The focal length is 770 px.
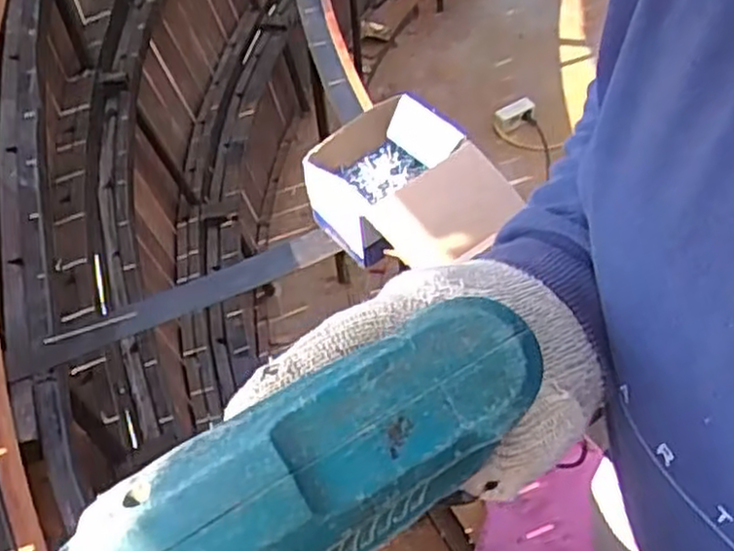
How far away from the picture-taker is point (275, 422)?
0.23 m

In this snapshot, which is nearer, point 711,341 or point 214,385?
point 711,341

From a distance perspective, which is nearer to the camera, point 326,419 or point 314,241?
point 326,419

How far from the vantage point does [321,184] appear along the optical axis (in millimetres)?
685

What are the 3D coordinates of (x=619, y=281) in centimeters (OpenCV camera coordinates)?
(9.9, 0.2, 30.1)

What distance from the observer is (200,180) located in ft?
5.02

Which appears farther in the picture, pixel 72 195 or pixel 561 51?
pixel 561 51

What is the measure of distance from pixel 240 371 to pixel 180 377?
11.2cm

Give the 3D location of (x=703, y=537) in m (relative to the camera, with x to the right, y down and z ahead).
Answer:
(0.131, 0.102, 0.299)

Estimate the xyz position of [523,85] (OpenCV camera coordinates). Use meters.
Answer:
(0.450, -0.548, 2.209)

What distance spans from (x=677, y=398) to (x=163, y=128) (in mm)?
1399

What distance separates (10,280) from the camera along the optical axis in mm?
714

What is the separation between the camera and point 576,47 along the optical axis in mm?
2259

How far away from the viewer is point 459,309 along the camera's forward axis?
250mm

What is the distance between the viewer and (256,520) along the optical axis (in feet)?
0.70

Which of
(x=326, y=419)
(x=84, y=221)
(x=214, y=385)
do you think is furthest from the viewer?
(x=214, y=385)

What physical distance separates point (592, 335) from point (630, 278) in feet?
0.10

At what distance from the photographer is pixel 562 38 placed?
7.393 feet

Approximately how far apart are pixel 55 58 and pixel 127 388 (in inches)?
21.13

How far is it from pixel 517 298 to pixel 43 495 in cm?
47.1

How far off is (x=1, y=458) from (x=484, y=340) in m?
0.45

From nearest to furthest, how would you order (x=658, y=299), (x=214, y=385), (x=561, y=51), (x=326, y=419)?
1. (x=326, y=419)
2. (x=658, y=299)
3. (x=214, y=385)
4. (x=561, y=51)

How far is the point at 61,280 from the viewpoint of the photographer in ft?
3.15
